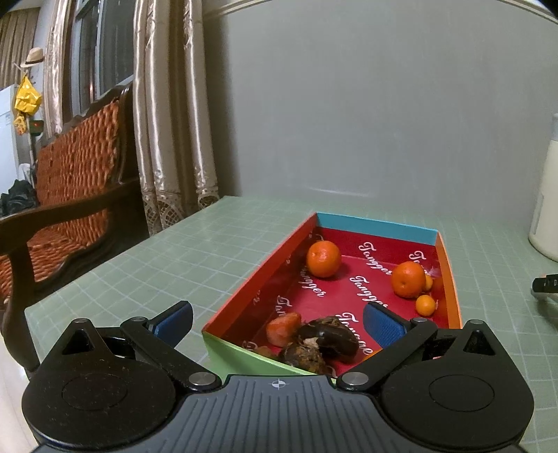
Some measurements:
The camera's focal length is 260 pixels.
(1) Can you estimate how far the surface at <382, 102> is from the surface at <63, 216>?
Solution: about 30.9 inches
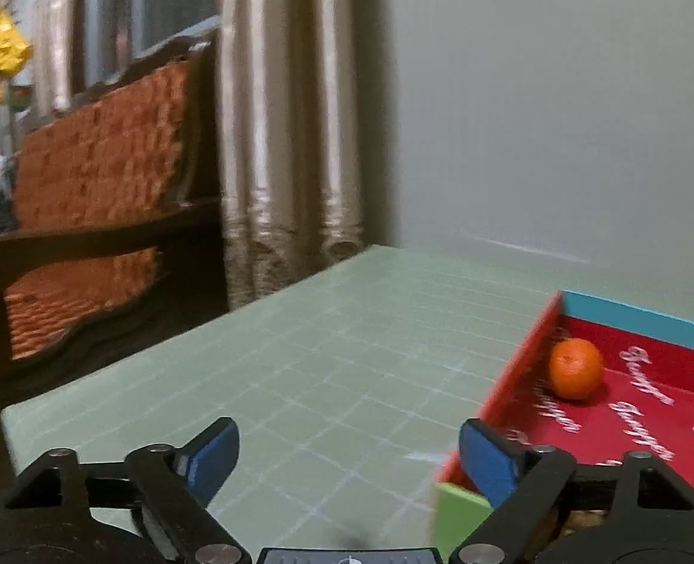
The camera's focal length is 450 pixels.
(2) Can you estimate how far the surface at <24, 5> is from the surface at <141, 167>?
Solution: about 75.2 inches
